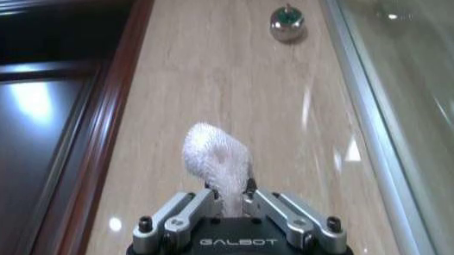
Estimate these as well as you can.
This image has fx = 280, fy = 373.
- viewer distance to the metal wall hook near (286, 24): 0.721 m.
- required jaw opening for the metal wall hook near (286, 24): 0.088 m.
